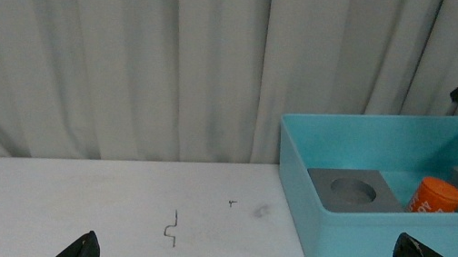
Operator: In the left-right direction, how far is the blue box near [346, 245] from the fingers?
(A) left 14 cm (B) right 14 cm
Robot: B
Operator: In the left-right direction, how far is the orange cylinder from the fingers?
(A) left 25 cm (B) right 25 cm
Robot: B
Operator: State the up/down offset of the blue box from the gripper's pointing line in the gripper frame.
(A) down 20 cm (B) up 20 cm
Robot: A
